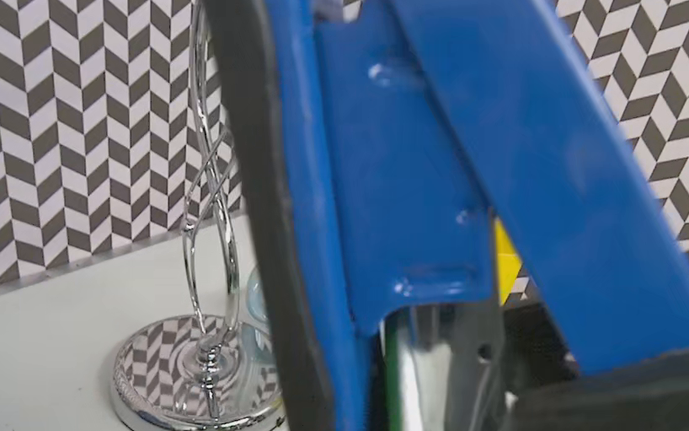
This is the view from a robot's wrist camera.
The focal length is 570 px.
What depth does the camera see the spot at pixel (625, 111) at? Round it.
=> 55 cm.
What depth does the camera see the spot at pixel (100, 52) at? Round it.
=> 57 cm.
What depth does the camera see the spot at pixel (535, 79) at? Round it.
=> 7 cm.
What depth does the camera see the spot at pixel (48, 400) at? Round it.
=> 45 cm.
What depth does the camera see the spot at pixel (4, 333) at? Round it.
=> 50 cm.
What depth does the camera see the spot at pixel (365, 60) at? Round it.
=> 8 cm.
